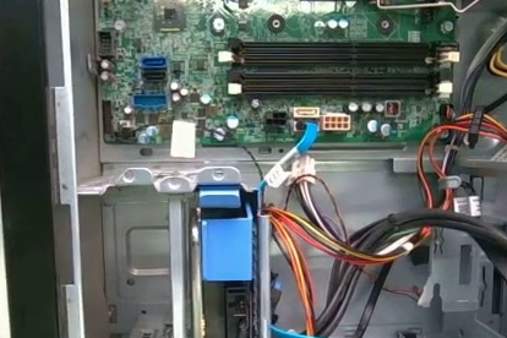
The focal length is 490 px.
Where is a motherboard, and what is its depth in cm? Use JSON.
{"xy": [254, 23], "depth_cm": 33.6}
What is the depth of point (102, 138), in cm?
34.3
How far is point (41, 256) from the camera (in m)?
0.19
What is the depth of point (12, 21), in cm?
17.5
